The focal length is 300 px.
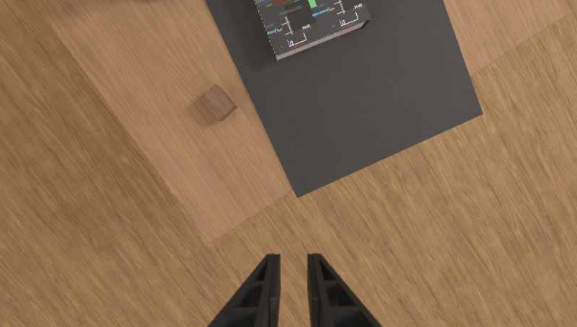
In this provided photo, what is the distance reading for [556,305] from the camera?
4.254 feet

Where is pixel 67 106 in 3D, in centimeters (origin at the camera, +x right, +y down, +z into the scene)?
(-82.9, -21.4, 115.4)

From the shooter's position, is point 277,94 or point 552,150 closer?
point 277,94

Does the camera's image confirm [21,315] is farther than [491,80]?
Yes

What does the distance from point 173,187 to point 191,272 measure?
0.97 meters

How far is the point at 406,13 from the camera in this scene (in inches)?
14.88

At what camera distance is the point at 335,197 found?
1.22 metres

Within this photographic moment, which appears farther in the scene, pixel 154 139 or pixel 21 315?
pixel 21 315

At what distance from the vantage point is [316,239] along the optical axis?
1.24 metres

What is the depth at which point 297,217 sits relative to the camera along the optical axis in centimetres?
122.5

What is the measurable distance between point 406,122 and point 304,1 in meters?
0.20

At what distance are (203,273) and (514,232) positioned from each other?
4.292 feet

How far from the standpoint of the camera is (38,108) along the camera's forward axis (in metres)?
1.15

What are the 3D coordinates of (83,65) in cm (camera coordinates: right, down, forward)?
(-25.6, -12.1, 38.3)

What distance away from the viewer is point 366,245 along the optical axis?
49.05 inches

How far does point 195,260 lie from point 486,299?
1.26 meters

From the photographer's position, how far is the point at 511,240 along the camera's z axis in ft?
4.11
